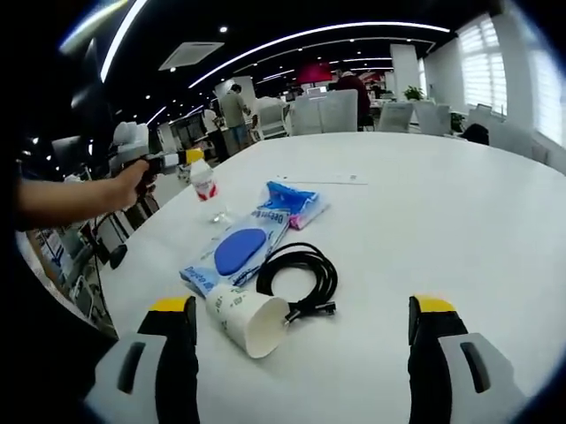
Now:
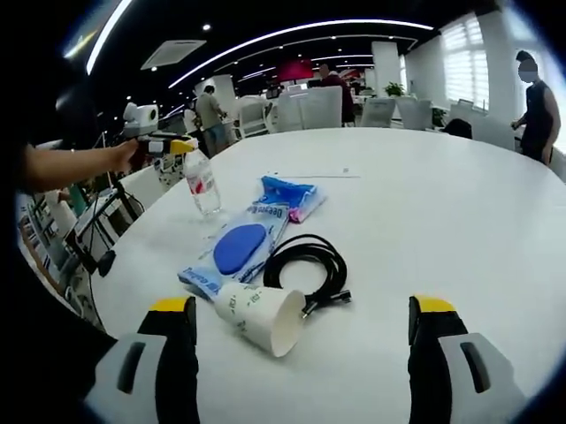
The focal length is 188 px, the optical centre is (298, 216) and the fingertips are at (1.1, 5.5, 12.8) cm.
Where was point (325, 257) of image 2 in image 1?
[317, 265]
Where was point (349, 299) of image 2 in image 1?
[334, 311]
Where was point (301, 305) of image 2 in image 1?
[283, 312]
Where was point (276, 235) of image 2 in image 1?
[274, 240]
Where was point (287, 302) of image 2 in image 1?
[265, 309]
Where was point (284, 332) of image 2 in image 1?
[262, 336]
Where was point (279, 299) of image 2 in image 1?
[258, 305]
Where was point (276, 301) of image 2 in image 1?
[256, 306]
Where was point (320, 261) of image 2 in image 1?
[311, 269]
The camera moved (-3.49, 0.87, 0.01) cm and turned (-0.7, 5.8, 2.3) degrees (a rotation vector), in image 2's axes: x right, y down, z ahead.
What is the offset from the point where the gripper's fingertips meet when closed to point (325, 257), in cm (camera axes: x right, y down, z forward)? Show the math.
In image 1: (317, 265)
Lens distortion: small
Corrected for the turn = (317, 265) rotated by (0.7, -5.8, -2.3) degrees = (300, 262)
Disparity in x = 300 - 325 = -25 px
Pixels from centre = 300 - 298 = 2 px
Depth = (focal length × move right - pixels from centre × move ahead) / disparity = (188 × (-3.49) - 2 × 0.01) / (-25) = (-656.12 - 0.02) / (-25) = -656.14 / (-25) = 26.2 cm
Right of the camera = (x - centre x) × depth / focal length = (325 - 298) × 26.2 / 188 = 3.8 cm
Down from the camera = (y - centre y) × depth / focal length = (257 - 216) × 26.2 / 188 = 5.7 cm
Offset = (right, down, depth) - fingertips = (3.8, 5.7, 26.2) - (1.1, 5.5, 12.8) = (2.7, 0.2, 13.4) cm
If I closed now, would that point be between the fingertips? no
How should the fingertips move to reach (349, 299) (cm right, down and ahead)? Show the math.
In image 1: (334, 311)
Lens distortion: small
Corrected for the turn = (334, 311) rotated by (0.7, -5.8, -2.3) degrees = (318, 306)
Disparity in x = 318 - 349 = -31 px
Pixels from centre = 318 - 298 = 20 px
Depth = (focal length × move right - pixels from centre × move ahead) / disparity = (188 × (-3.49) - 20 × 0.01) / (-31) = (-656.12 - 0.2) / (-31) = -656.32 / (-31) = 21.2 cm
Right of the camera ≈ 6.3 cm
Down from the camera ≈ 10.2 cm
Offset = (right, down, depth) - fingertips = (6.3, 10.2, 21.2) - (1.1, 5.5, 12.8) = (5.2, 4.7, 8.4) cm
If I closed now, would that point be between the fingertips? no
